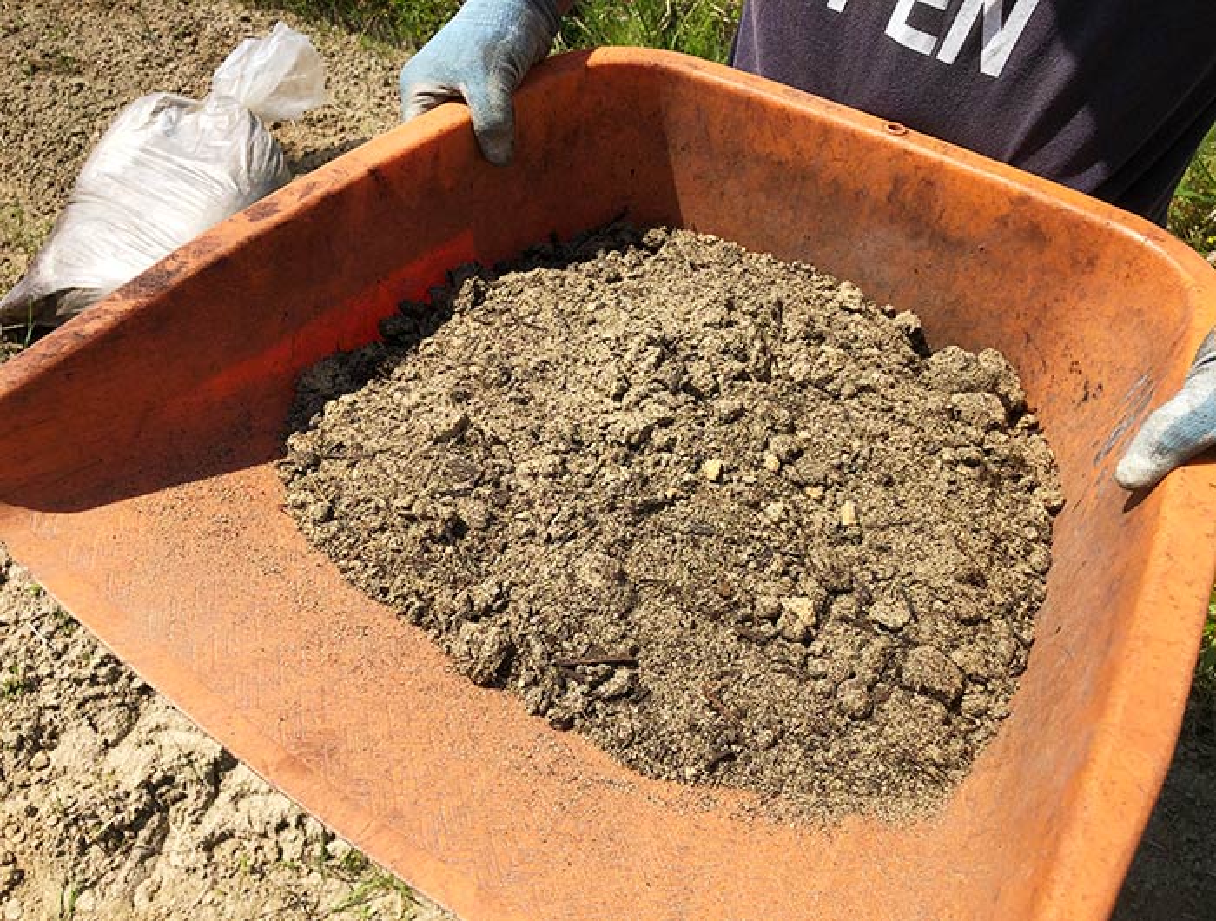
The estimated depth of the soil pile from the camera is 73.7 cm.
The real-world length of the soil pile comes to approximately 40.0 cm.
